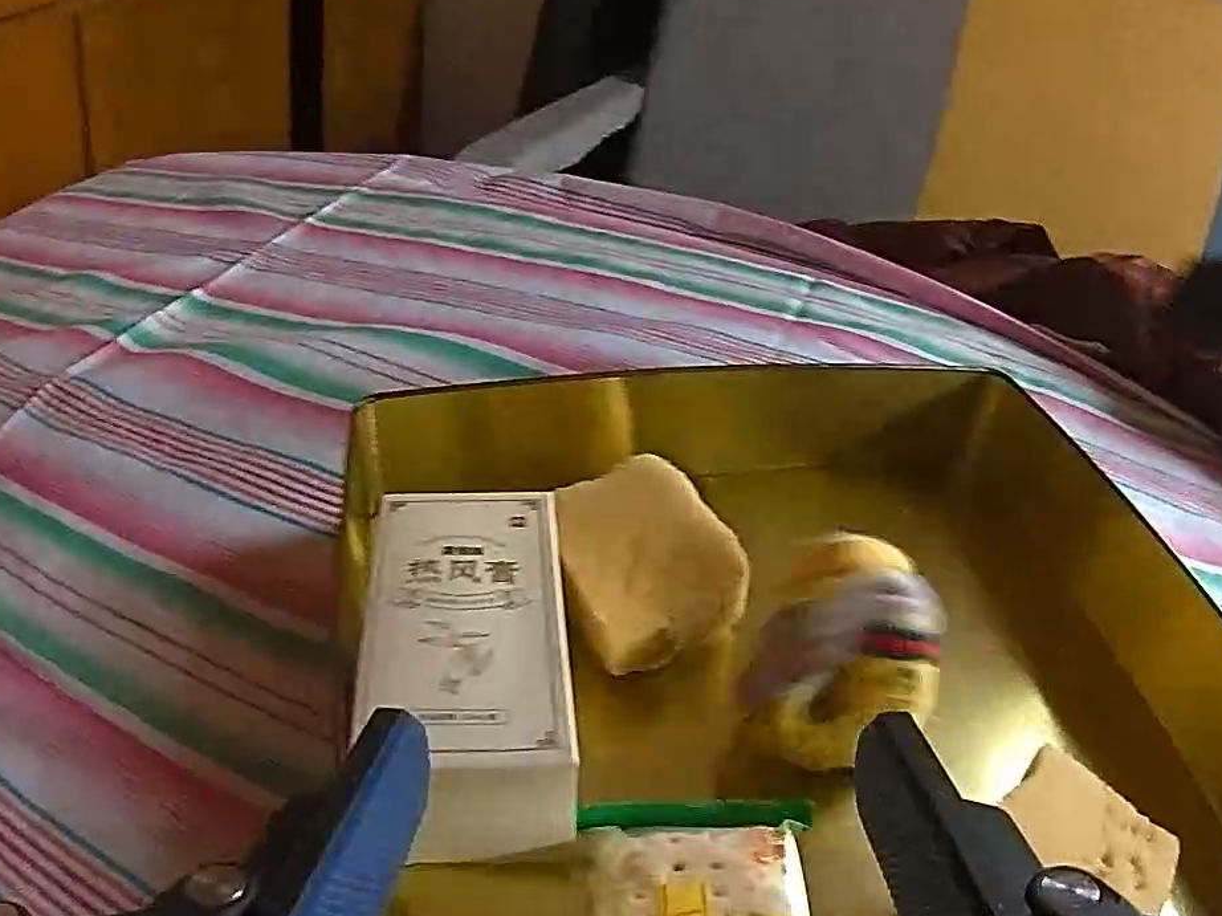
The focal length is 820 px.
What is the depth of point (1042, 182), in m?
0.853
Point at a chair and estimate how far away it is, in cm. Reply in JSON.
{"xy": [962, 70], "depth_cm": 83.0}
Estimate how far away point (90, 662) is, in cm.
22.6
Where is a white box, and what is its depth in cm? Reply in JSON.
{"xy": [472, 640], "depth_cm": 19.4}
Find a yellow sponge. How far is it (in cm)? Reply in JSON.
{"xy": [644, 561], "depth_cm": 24.9}
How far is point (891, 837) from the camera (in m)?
0.104
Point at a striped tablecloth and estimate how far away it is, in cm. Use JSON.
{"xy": [114, 428], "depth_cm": 32.0}
